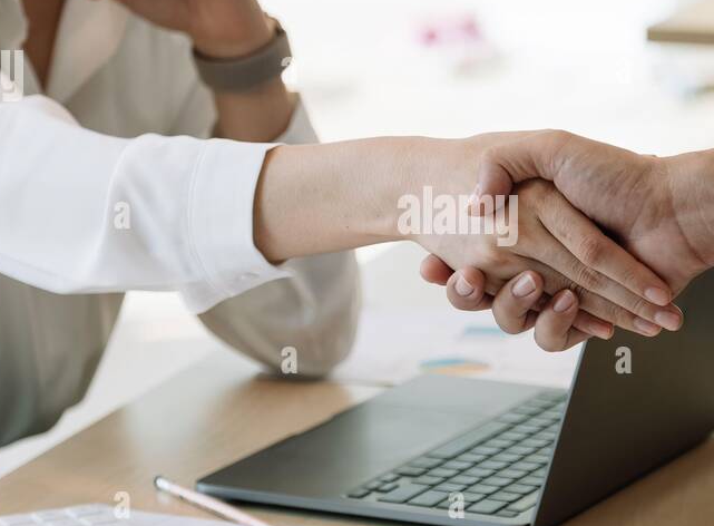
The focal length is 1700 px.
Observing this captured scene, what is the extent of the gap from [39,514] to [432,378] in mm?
413

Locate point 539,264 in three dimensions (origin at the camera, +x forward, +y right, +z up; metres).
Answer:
(1.25, 0.14, 0.00)

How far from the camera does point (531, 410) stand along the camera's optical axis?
134 cm

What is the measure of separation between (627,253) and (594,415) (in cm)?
13

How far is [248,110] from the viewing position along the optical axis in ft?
5.17

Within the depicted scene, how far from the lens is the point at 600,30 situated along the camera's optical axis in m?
5.29

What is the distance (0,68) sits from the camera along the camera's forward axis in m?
1.52

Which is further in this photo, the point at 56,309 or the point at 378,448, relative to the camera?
the point at 56,309

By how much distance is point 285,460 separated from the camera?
125 centimetres

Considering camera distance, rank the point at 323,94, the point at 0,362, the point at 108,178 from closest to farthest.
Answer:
the point at 108,178 → the point at 0,362 → the point at 323,94

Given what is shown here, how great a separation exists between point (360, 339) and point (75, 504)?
440 millimetres

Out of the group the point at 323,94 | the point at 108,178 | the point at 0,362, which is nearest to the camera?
the point at 108,178

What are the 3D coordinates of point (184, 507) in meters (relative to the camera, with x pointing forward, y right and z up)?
(1.20, -0.12, -0.17)

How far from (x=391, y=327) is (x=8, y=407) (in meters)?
0.37

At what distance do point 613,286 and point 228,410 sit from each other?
0.38 m

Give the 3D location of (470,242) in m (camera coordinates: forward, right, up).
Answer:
(1.24, 0.08, 0.02)

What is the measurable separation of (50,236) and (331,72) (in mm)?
4280

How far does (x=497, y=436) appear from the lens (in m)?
1.29

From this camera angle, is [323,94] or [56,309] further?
[323,94]

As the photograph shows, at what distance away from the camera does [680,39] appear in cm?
227

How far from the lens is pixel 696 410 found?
1256 millimetres

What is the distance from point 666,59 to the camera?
5154mm

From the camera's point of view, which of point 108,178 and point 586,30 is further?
point 586,30
